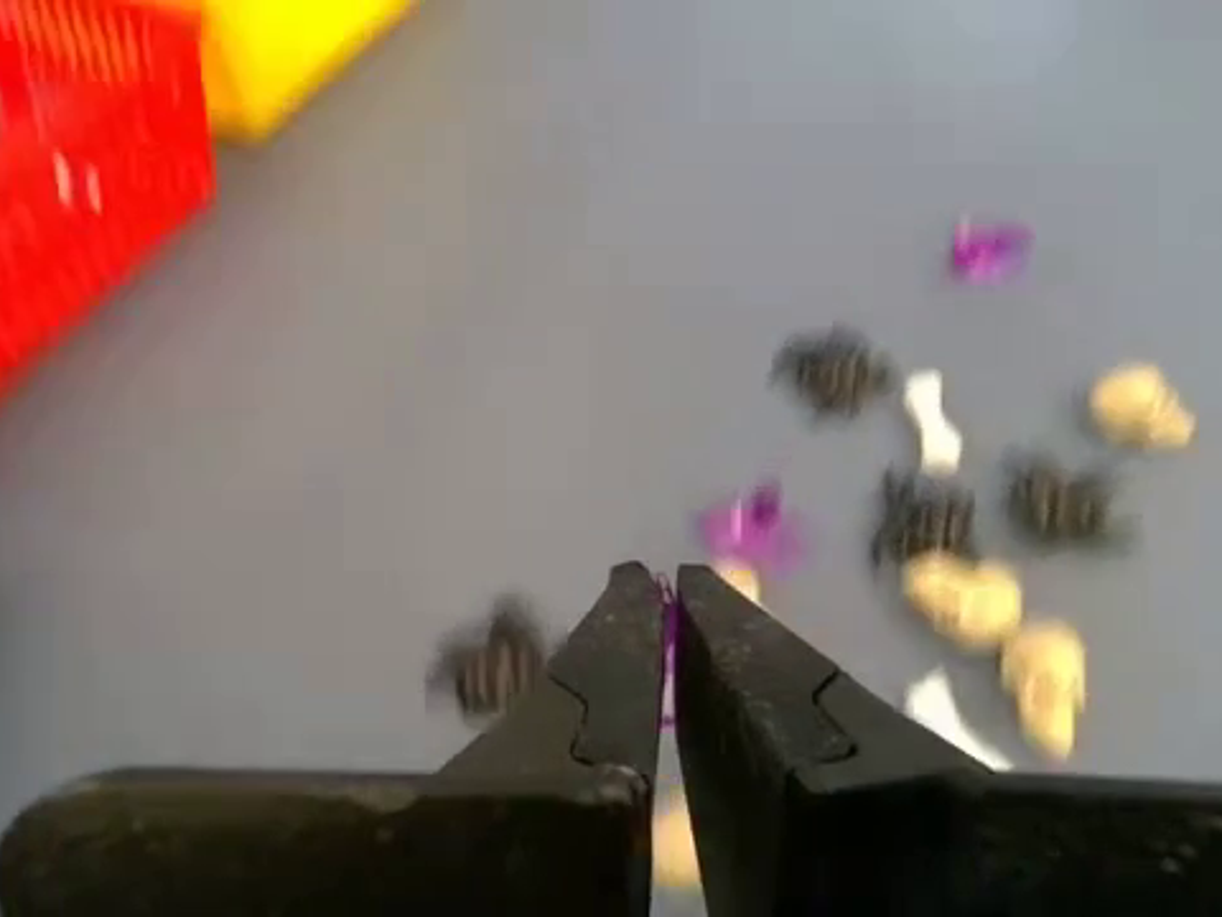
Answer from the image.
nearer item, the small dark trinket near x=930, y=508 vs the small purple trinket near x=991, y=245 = The small dark trinket.
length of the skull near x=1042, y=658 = 2.7 centimetres.
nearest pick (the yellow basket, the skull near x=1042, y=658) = The skull.
